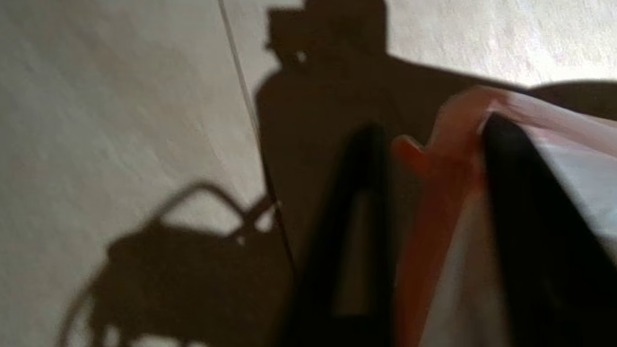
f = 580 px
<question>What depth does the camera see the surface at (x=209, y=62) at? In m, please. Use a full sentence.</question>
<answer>Looking through the camera, the surface at (x=209, y=62) is about 0.371 m away.</answer>
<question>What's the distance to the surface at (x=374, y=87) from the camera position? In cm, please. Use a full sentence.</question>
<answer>Seen from the camera, the surface at (x=374, y=87) lies at a depth of 35.0 cm.</answer>
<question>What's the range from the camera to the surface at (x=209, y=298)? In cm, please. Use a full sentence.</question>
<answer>From where the picture was taken, the surface at (x=209, y=298) is about 38.9 cm away.</answer>
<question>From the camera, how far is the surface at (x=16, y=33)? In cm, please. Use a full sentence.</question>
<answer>The range from the camera to the surface at (x=16, y=33) is 39.6 cm.</answer>
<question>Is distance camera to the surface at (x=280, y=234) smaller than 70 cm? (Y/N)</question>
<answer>Y</answer>
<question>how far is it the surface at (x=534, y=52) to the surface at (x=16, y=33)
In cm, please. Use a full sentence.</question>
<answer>The real-world distance between the surface at (x=534, y=52) and the surface at (x=16, y=33) is approximately 32.6 cm.</answer>
